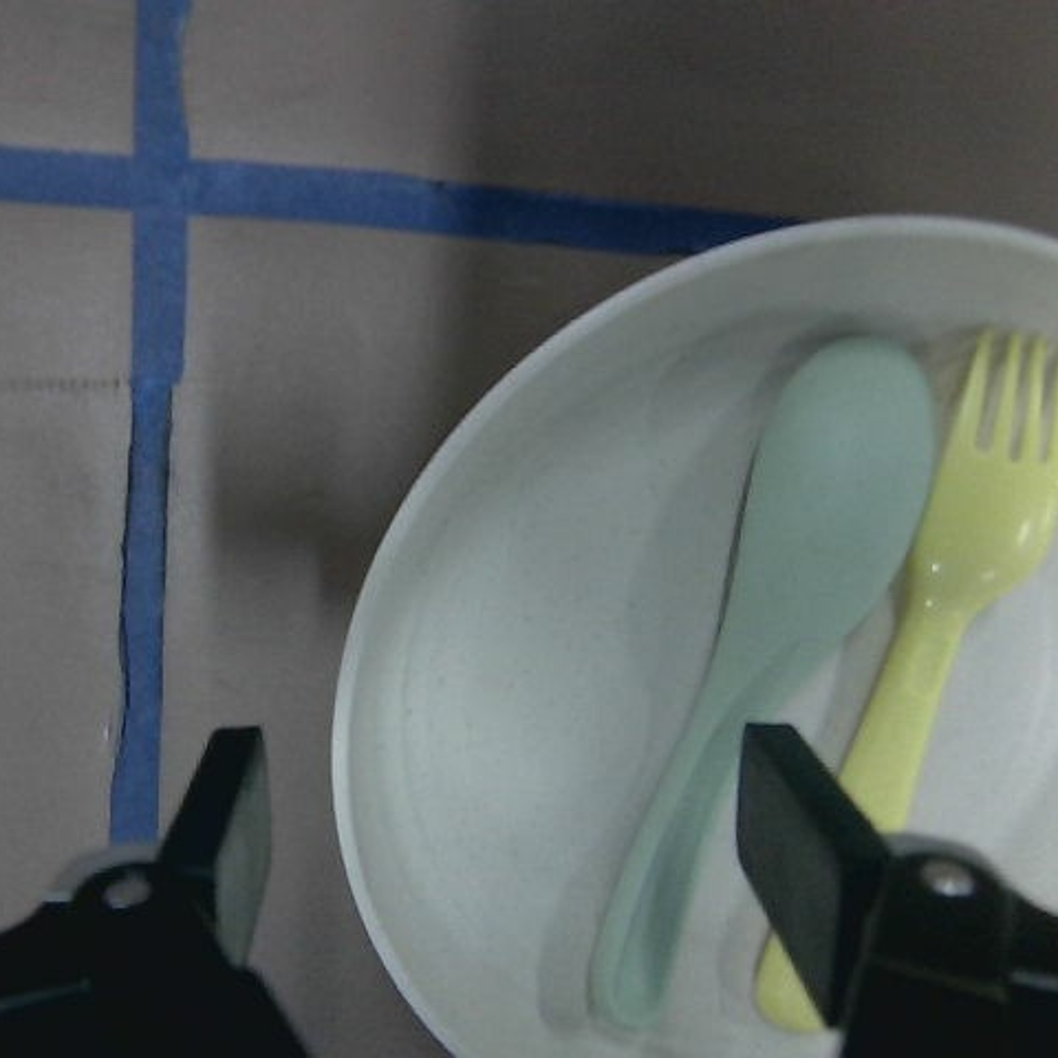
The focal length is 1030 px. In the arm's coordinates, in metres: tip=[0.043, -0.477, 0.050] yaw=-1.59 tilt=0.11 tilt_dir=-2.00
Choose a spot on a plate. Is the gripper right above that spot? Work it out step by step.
Plate: pixel (532, 629)
Spot straight below the gripper: (461, 636)
Offset right in the picture ≈ 0.015 m
Offset up in the picture ≈ 0.001 m
Picture right, in the arm's axes = (cos(yaw), sin(yaw)) = (cos(-1.59), sin(-1.59)) = (-0.019, -1.000)
Picture up, in the arm's axes = (-sin(yaw), cos(yaw)) = (1.000, -0.019)
Move = offset right × picture right + offset up × picture up = 0.015 × (-0.019, -1.000) + 0.001 × (1.000, -0.019) = (0.001, -0.015) m
Goal = tip + move = (0.043, -0.477) + (0.001, -0.015) = (0.044, -0.492) m
Distance to move = √(0.001² + (-0.015)²) = 0.015 m
Lined up (within 0.02 m)? 0.015 < 0.02, so yes
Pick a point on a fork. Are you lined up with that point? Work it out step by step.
Fork: pixel (997, 490)
Spot straight below the gripper: (461, 636)
Offset right in the picture ≈ 0.103 m
Offset up in the picture ≈ 0.032 m
Picture right, in the arm's axes = (cos(yaw), sin(yaw)) = (cos(-1.59), sin(-1.59)) = (-0.019, -1.000)
Picture up, in the arm's axes = (-sin(yaw), cos(yaw)) = (1.000, -0.019)
Move = offset right × picture right + offset up × picture up = 0.103 × (-0.019, -1.000) + 0.032 × (1.000, -0.019) = (0.030, -0.104) m
Goal = tip + move = (0.043, -0.477) + (0.030, -0.104) = (0.073, -0.581) m
Distance to move = √(0.030² + (-0.104)²) = 0.108 m
Lined up (within 0.02 m)? 0.108 ≥ 0.02, so no
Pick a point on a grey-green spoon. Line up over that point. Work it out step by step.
Grey-green spoon: pixel (840, 474)
Spot straight below the gripper: (461, 636)
Offset right in the picture ≈ 0.074 m
Offset up in the picture ≈ 0.035 m
Picture right, in the arm's axes = (cos(yaw), sin(yaw)) = (cos(-1.59), sin(-1.59)) = (-0.019, -1.000)
Picture up, in the arm's axes = (-sin(yaw), cos(yaw)) = (1.000, -0.019)
Move = offset right × picture right + offset up × picture up = 0.074 × (-0.019, -1.000) + 0.035 × (1.000, -0.019) = (0.034, -0.075) m
Goal = tip + move = (0.043, -0.477) + (0.034, -0.075) = (0.077, -0.552) m
Distance to move = √(0.034² + (-0.075)²) = 0.082 m
Lined up already (within 0.02 m)? 0.082 ≥ 0.02, so no
